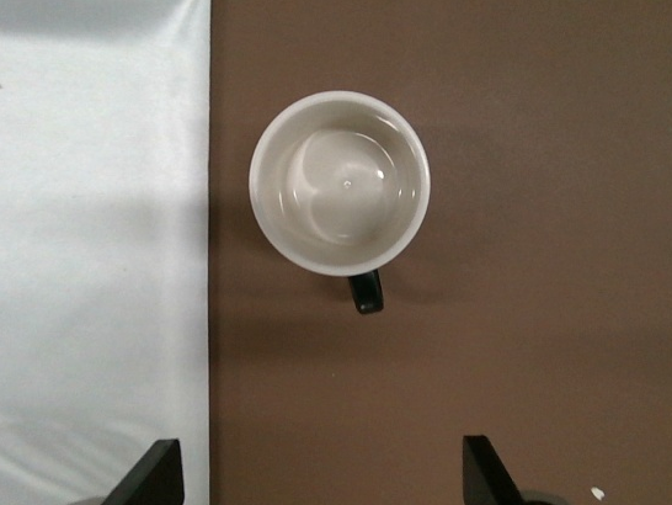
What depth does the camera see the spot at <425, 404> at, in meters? 0.356 m.
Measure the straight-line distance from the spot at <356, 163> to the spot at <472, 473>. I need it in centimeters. 23.9 cm.
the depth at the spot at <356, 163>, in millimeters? 334 mm.
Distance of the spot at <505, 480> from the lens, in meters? 0.116 m.
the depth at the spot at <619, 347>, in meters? 0.339 m.
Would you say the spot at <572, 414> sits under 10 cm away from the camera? No.
